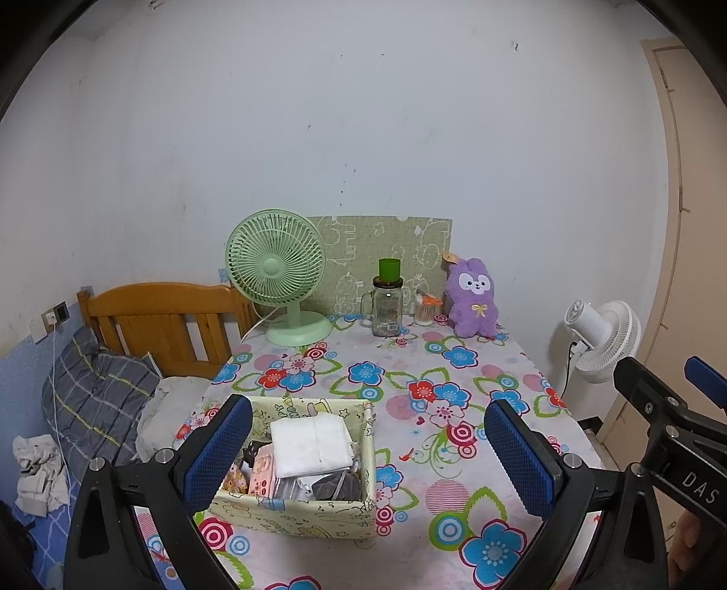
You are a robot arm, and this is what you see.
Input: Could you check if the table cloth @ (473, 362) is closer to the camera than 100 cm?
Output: yes
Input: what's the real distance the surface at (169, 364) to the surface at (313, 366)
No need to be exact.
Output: ~71 cm
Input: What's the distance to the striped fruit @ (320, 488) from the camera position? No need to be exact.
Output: I can't see the striped fruit here.
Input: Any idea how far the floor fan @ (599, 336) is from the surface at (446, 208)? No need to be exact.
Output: ~62 cm
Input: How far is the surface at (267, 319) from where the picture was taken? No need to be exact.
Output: It's 78 cm away.
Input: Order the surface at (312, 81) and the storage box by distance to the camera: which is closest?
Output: It looks like the storage box is nearer.
